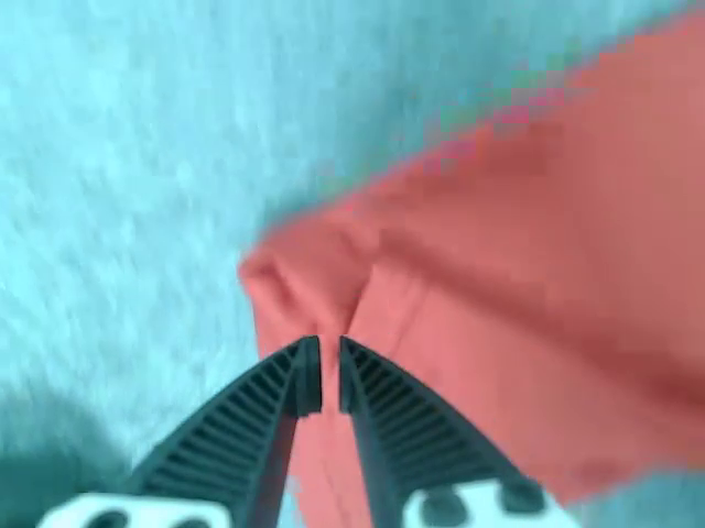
Using depth, how far is pixel (217, 185) from pixel (346, 135)?

5.4 cm

Which one is farther, camera-wise: pixel (217, 185) or pixel (638, 88)?

pixel (217, 185)

What's the camera's distance to pixel (365, 83)?

17.8 cm

what is distance of pixel (86, 193) to the camera

20.3 cm

If I'm looking through this camera, how far away is pixel (346, 135)?

18.2 cm

For this image, determine the depth of pixel (701, 392).

17.1 cm

Depth estimate for pixel (655, 498), please.

17.9 cm

